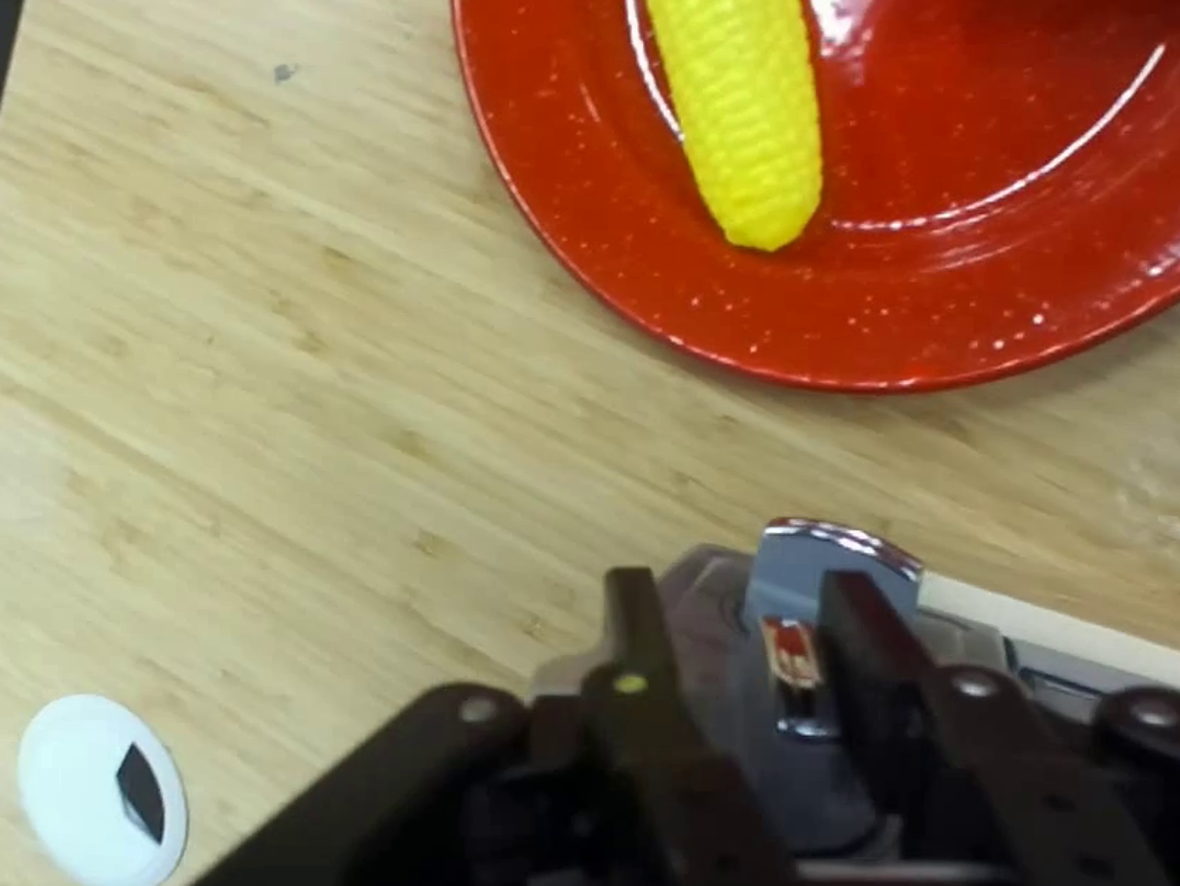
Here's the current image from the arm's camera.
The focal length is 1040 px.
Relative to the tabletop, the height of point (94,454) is 0 centimetres.
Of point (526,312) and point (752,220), point (752,220) is higher.
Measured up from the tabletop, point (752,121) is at 4 centimetres.
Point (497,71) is 2 centimetres above the tabletop.
